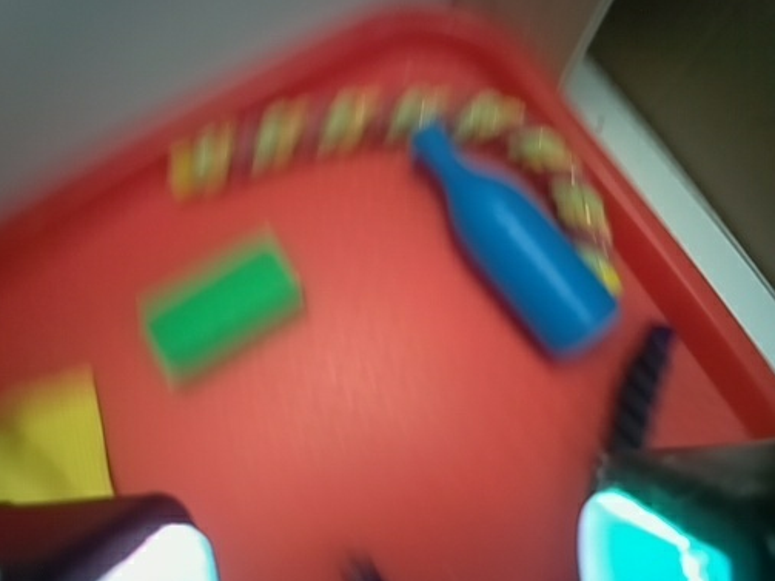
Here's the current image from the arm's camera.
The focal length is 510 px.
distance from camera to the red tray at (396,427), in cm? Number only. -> 20.6
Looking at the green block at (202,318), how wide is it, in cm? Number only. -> 3.5
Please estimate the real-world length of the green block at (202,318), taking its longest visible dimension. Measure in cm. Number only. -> 6.2
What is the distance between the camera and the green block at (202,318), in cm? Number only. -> 20.1
